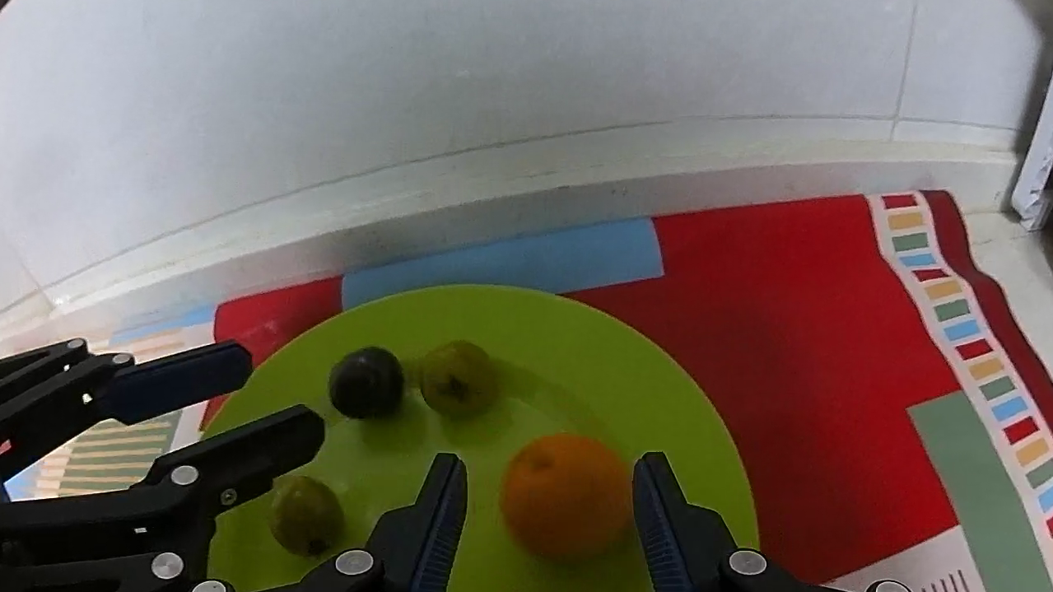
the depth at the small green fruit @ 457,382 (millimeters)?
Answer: 182 mm.
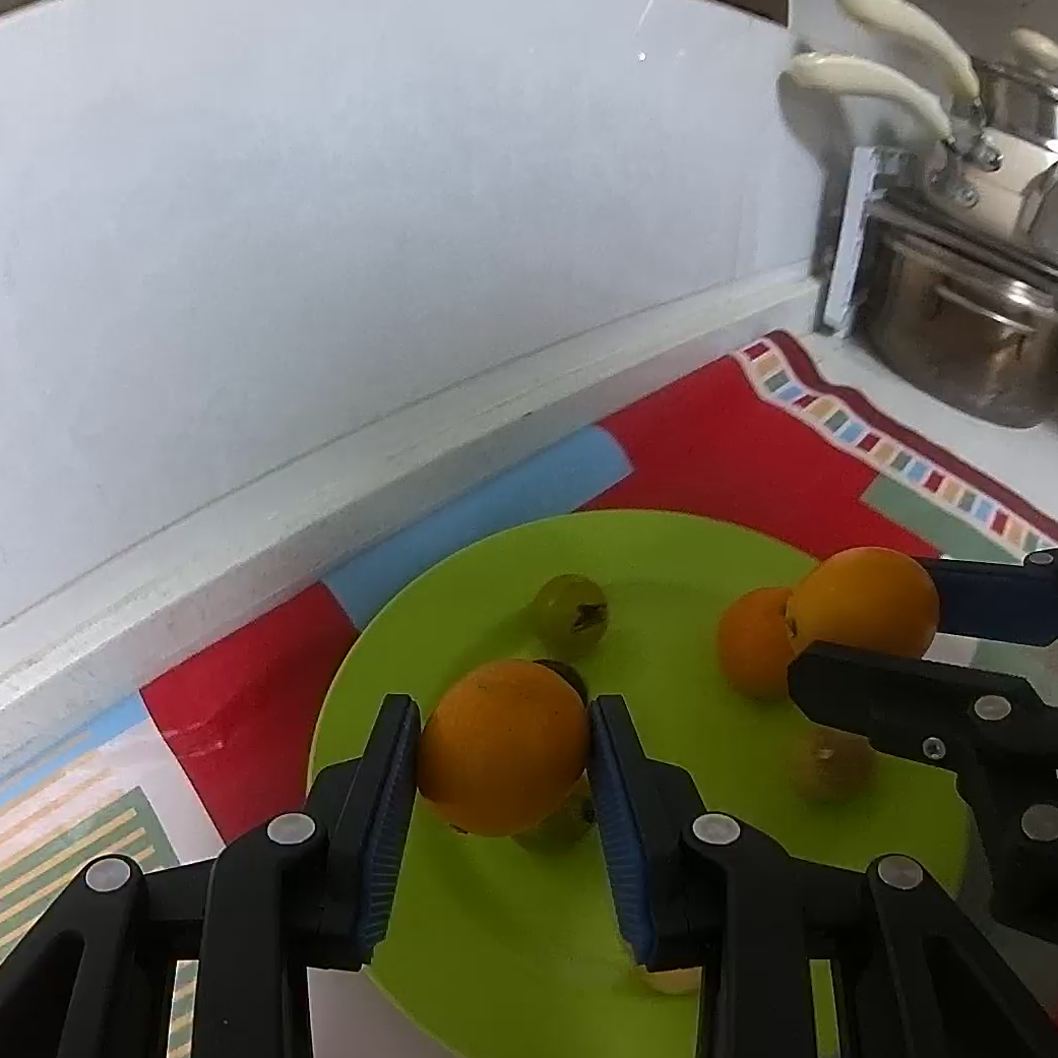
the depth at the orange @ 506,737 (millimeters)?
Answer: 105 mm.
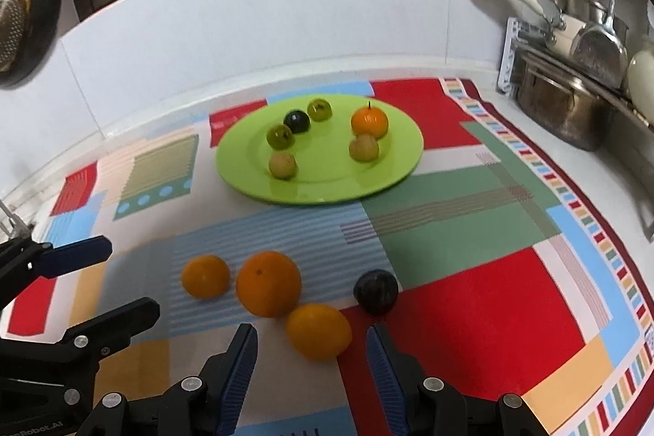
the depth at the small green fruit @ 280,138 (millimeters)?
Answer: 279 mm.
